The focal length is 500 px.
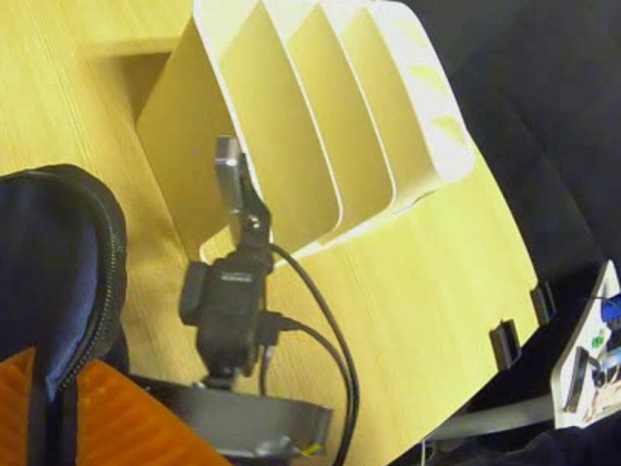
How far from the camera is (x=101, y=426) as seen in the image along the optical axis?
0.100 meters

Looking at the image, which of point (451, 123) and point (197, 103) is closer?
point (197, 103)

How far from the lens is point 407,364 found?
67.4cm

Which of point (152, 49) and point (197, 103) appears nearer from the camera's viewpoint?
point (197, 103)

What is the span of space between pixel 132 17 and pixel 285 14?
0.233 metres

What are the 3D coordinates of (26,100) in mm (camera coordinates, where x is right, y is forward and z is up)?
(-296, 441, 162)

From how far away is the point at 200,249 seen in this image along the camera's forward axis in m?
0.477

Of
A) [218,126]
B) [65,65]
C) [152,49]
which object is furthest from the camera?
[152,49]

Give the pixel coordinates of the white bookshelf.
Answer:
(321, 115)

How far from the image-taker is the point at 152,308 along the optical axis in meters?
0.458

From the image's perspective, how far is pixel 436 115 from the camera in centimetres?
62.9

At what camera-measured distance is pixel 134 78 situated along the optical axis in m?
0.538

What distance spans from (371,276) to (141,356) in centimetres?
33.7

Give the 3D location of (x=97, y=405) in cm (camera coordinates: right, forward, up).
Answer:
(-4.7, 10.8, -5.0)

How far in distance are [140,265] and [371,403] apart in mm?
373

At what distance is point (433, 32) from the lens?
1.247 metres

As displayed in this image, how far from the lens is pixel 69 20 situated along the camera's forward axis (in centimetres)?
50.7

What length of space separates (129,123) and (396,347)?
1.585ft
